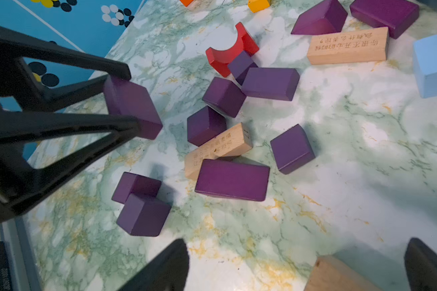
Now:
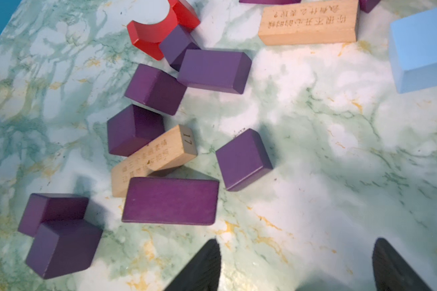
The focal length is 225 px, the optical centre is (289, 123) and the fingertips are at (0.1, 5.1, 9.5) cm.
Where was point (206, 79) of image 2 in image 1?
[264, 88]
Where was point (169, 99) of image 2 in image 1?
[234, 104]
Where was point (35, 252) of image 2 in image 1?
[123, 215]
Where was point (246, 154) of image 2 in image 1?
[294, 143]
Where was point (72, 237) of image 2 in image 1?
[151, 205]
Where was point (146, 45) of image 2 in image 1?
[218, 65]
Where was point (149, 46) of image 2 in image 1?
[220, 66]
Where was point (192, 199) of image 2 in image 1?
[249, 179]
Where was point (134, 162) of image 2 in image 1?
[203, 150]
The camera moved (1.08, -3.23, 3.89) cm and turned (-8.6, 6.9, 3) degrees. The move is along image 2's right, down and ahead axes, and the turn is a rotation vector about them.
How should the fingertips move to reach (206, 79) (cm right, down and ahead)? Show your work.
Match in image 1: (264, 88)
Lens distortion: small
Without the rotation = (264, 88) rotated by (8.6, -6.9, -3) degrees = (232, 53)
Disparity in x = 232 − 206 = 26 px
Pixels from centre = 232 − 289 = -57 px
Depth = (focal length × move right − pixels from centre × move ahead) / disparity = (225 × 1.08 − (-57) × 3.89) / 26 = (243 − (-221.73)) / 26 = 464.73 / 26 = 17.9 cm
Right of the camera ≈ -6.7 cm
Down from the camera ≈ -3.3 cm
Offset = (right, down, depth) − fingertips = (-6.7, -3.3, 17.9) − (0.1, 5.1, 9.5) = (-6.8, -8.4, 8.4) cm
Between the fingers? no
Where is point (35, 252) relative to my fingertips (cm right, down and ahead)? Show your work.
Match in image 1: (123, 215)
Lens distortion: small
Without the rotation = (123, 215) rotated by (8.6, -6.9, -3) degrees = (92, 194)
Disparity in y = 194 − 252 = -58 px
Pixels from centre = 194 − 123 = 71 px
Depth = (focal length × move down − pixels from centre × move ahead) / disparity = (225 × (-3.23) − 71 × 3.89) / (-58) = (-726.75 − 276.19) / (-58) = -1002.94 / (-58) = 17.3 cm
Right of the camera ≈ -19.7 cm
Down from the camera ≈ 9.3 cm
Offset = (right, down, depth) − fingertips = (-19.7, 9.3, 17.3) − (0.1, 5.1, 9.5) = (-19.8, 4.2, 7.8) cm
Between the fingers? no
